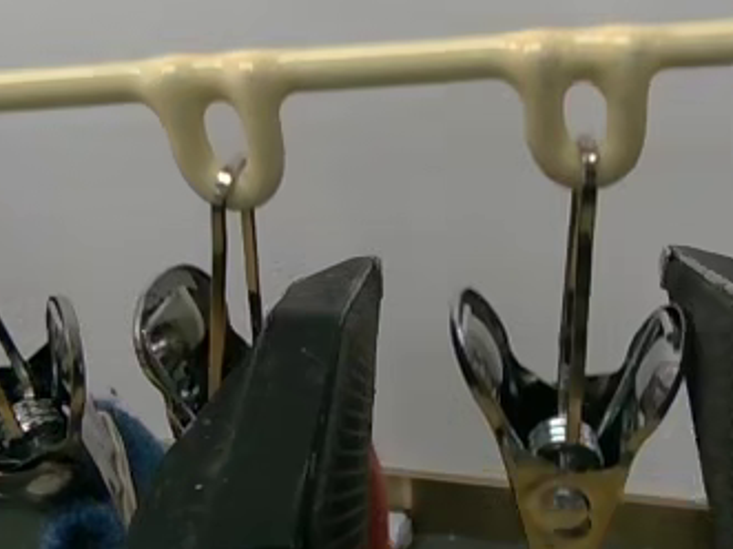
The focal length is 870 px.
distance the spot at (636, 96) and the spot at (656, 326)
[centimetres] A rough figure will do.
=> 3 centimetres
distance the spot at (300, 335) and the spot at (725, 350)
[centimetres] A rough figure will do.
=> 4 centimetres
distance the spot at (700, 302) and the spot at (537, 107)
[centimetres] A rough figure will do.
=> 4 centimetres
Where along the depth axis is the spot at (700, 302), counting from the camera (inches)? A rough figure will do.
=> 4 inches
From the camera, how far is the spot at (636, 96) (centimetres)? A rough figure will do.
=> 11 centimetres
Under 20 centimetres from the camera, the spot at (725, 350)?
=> Yes
